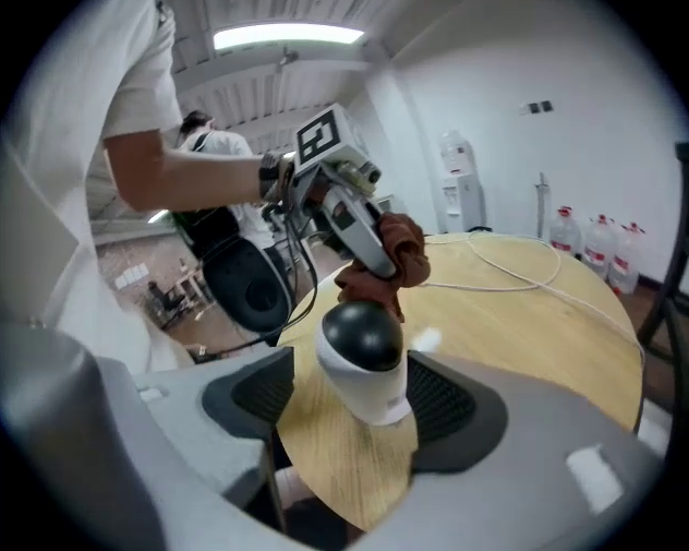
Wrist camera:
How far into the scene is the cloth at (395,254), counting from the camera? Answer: 13.5 centimetres.
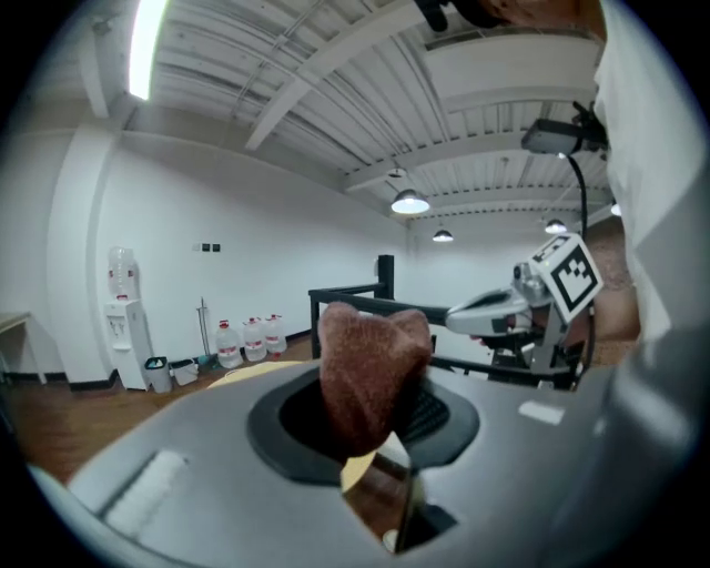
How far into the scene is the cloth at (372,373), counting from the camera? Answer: 7.4 centimetres.
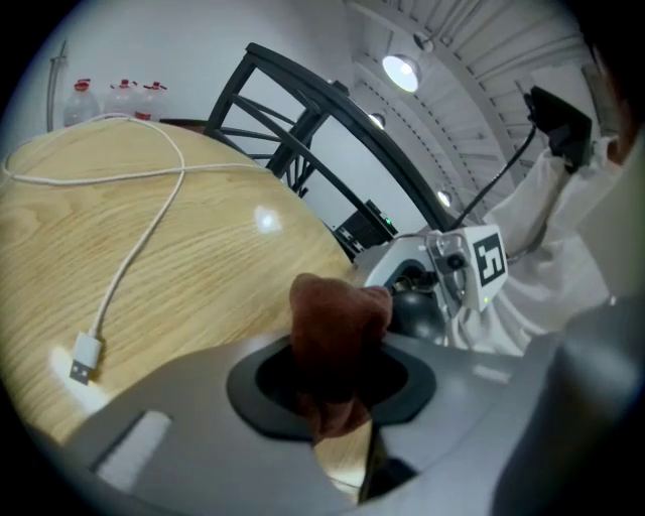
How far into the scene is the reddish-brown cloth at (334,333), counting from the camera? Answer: 6.6 centimetres.
